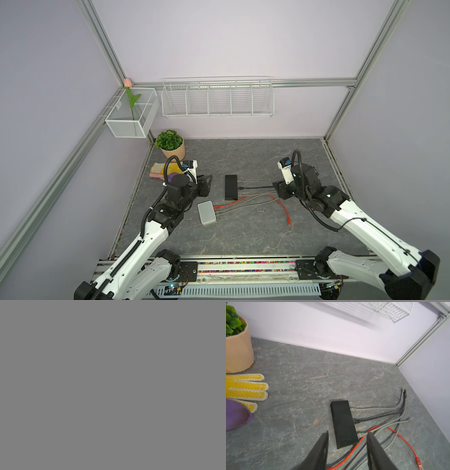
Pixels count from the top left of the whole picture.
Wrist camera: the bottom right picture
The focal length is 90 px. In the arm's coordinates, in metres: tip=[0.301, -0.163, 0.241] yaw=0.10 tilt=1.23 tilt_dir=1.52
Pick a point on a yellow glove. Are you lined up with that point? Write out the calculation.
Yellow glove: pixel (238, 387)
Spot straight below the gripper: (312, 462)
Error right in the image ≈ -0.242 m
Error up in the image ≈ 0.155 m
Image right, in the arm's axes = (cos(yaw), sin(yaw)) = (cos(0.10), sin(0.10)) = (0.995, 0.100)
Image up, in the arm's axes = (-sin(yaw), cos(yaw)) = (-0.100, 0.995)
Move = error right * image right + error up * image up = -0.242 * (0.995, 0.100) + 0.155 * (-0.100, 0.995) = (-0.256, 0.130) m
Target = tip + move = (0.301, -0.163) + (-0.256, 0.130) = (0.045, -0.033) m
Distance to move = sqrt((-0.256)^2 + 0.130^2) = 0.287 m
Lined up (within 0.02 m)? 0.287 >= 0.02, so no
